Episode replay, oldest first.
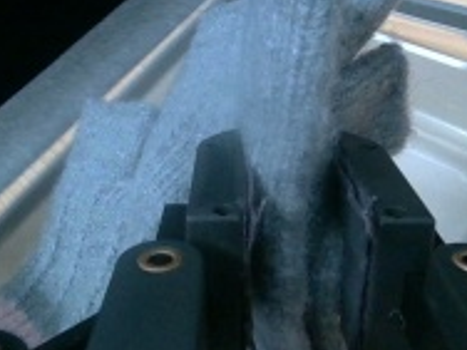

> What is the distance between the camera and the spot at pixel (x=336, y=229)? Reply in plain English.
It's 0.094 m away.
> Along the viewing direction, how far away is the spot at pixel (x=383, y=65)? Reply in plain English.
Roughly 0.106 m from the viewpoint.
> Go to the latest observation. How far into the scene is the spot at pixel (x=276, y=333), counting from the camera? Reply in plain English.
Roughly 0.091 m from the viewpoint.
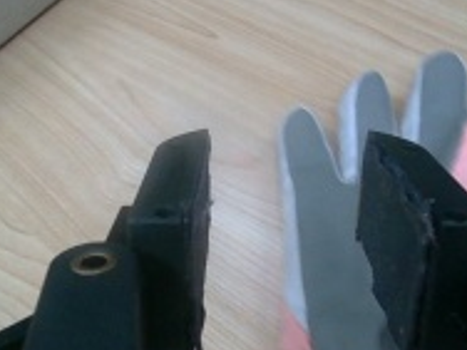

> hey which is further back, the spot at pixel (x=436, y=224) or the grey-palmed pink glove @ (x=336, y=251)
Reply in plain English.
The grey-palmed pink glove @ (x=336, y=251) sits farther back.
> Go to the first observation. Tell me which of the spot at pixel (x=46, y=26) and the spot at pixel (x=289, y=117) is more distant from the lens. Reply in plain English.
The spot at pixel (x=46, y=26) is further.
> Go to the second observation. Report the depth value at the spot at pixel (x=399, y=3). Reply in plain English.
It's about 0.319 m away.
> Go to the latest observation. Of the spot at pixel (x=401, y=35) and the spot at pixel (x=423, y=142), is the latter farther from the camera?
no
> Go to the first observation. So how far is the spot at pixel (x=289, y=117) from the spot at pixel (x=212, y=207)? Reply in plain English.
That's roughly 0.025 m.
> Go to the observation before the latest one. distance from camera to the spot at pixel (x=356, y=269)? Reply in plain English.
0.086 m or so.
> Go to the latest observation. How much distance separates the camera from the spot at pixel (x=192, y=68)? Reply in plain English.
0.306 m.
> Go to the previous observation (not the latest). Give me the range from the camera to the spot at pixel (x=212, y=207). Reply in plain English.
Looks like 0.078 m.
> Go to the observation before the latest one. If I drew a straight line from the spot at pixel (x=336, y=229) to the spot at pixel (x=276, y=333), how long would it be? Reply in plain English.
That's roughly 0.020 m.
